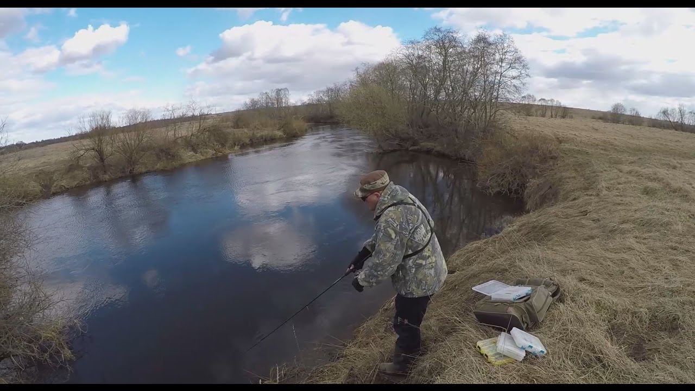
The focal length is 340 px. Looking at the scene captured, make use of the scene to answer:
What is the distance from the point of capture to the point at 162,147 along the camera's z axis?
83.3 ft

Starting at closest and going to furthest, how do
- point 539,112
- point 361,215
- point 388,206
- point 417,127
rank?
point 388,206 < point 361,215 < point 417,127 < point 539,112

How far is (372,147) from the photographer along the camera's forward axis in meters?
29.0

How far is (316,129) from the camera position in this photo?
48719 mm

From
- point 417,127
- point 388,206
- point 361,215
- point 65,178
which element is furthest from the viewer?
point 417,127

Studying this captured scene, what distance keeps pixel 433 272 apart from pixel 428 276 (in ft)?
0.20

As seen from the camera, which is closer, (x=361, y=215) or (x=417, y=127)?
(x=361, y=215)

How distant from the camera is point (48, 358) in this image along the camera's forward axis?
5969mm

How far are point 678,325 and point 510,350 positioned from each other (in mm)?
2029

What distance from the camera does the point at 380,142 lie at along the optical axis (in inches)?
1089

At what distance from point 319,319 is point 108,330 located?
440cm

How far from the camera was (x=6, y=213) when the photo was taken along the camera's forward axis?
623 centimetres

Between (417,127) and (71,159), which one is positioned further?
(417,127)

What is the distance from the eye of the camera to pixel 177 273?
8.98 m

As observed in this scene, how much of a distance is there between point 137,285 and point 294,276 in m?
4.09

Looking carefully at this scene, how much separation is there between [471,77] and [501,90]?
7.51 ft

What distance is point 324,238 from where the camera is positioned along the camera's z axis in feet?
34.5

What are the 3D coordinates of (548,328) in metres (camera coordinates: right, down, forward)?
(2.14, 1.42, 3.58)

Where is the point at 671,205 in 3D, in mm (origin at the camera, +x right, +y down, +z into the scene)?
(6988, 205, 7238)

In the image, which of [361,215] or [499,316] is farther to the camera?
[361,215]

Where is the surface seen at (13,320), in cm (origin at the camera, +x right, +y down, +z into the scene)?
(-576, 216, 579)

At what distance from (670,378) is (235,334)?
619cm

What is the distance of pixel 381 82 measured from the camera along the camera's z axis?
33.0m
